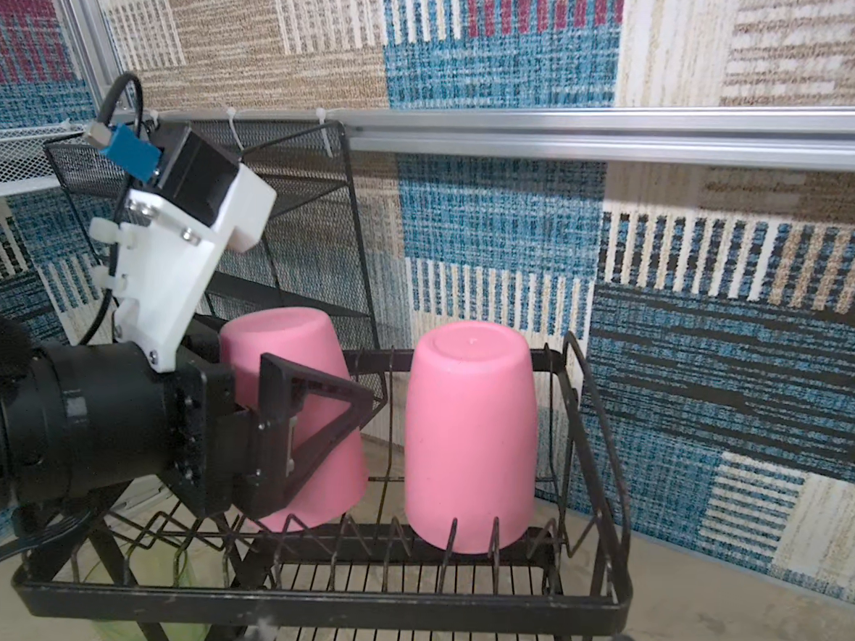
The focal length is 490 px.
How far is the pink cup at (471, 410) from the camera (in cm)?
24.8
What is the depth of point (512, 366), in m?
0.236
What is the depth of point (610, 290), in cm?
46.5
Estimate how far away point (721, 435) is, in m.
0.476
